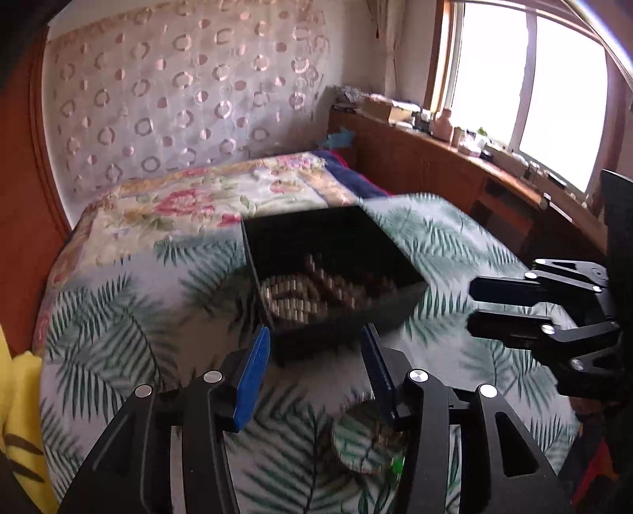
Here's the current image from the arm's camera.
Question: I need to know which is nearer the camera, the spot at (x=147, y=200) or the spot at (x=357, y=313).
Answer: The spot at (x=357, y=313)

Question: What's the distance to the black open box @ (x=328, y=241) from the camera position?
Answer: 0.261m

Question: Let me know whether the cluttered wooden sill @ (x=475, y=158) is farther from the camera than 0.5m.
Answer: Yes

Question: Tell me the distance between the camera and the small round dish @ (x=364, y=443).
Answer: 0.136m

Question: From the camera's point of view, which is nearer: the spot at (x=405, y=237) or the spot at (x=405, y=90)?
Answer: The spot at (x=405, y=237)

Question: Depth to the spot at (x=317, y=475), please.
Answer: 0.117m

Question: Give me the range from the camera to the spot at (x=387, y=216).
Answer: 0.358m

